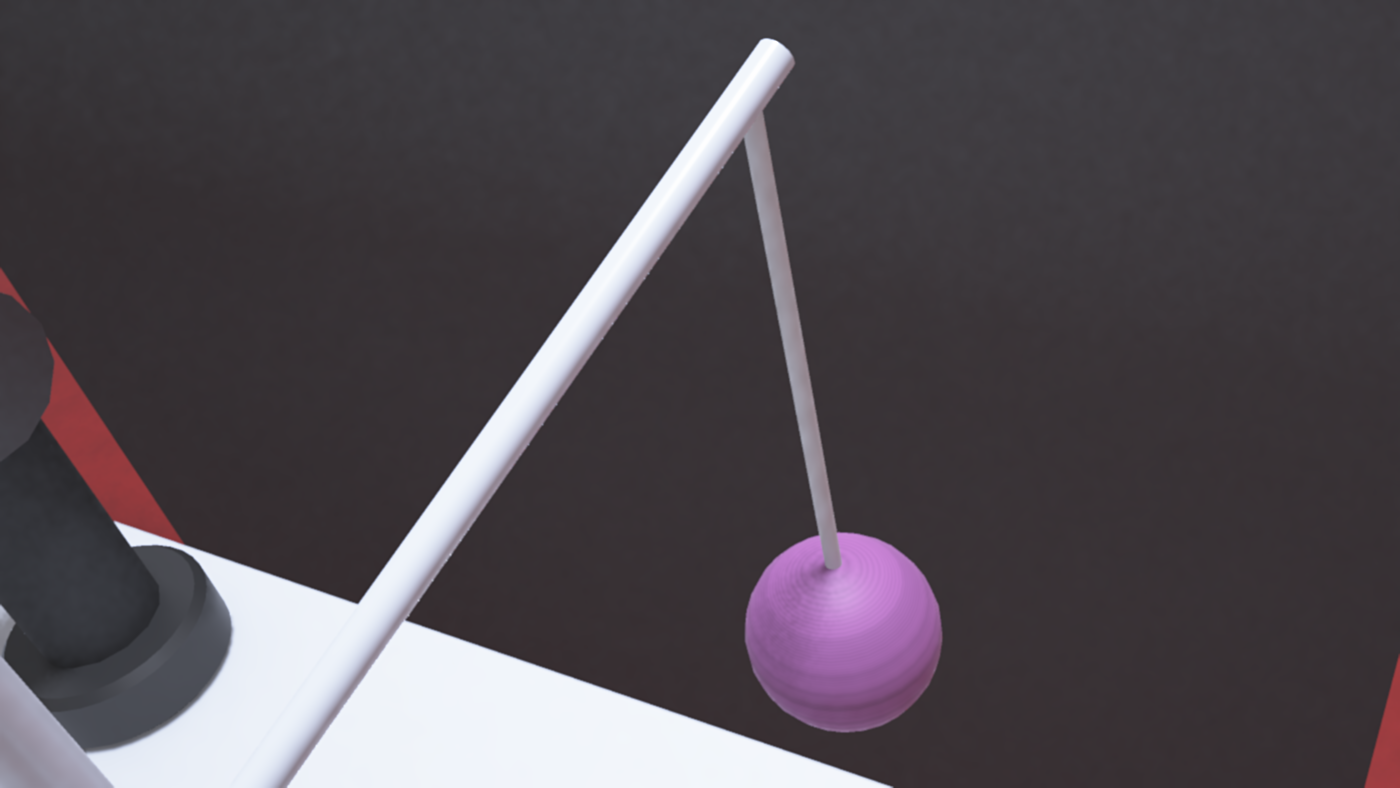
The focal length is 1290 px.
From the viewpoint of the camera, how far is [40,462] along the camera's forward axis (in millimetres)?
513

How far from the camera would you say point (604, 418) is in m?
0.88

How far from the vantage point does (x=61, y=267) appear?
1.11m

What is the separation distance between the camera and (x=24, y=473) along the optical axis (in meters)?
0.51

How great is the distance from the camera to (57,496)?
0.52 metres

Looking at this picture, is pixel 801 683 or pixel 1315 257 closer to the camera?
pixel 801 683

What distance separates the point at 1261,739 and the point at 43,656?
66.8 centimetres

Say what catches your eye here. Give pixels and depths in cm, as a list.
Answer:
- ball (843, 633): 26.3 cm

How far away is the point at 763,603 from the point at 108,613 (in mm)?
388

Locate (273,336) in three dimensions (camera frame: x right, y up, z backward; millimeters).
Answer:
(-335, 45, -1016)

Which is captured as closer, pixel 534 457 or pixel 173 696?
pixel 173 696

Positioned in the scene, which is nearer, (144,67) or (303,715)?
(303,715)

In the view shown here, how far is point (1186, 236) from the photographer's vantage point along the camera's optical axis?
1.890 feet

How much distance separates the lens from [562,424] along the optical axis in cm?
90.7

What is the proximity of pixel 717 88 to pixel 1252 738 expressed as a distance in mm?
505

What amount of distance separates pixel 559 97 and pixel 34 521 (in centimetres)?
33.9

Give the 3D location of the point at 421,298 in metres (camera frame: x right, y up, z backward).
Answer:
(-0.191, 0.065, -0.887)

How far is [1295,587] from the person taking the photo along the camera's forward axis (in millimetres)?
684
